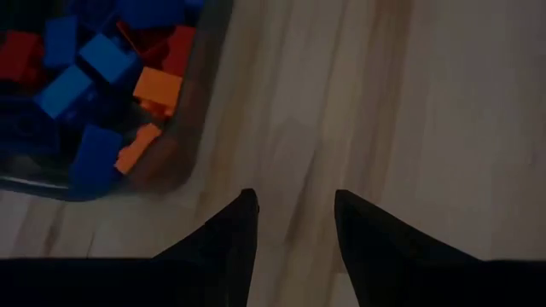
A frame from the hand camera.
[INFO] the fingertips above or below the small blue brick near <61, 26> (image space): below
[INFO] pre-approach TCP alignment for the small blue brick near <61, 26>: left: 6 inches, then up: 3 inches
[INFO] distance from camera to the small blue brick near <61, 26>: 7 inches
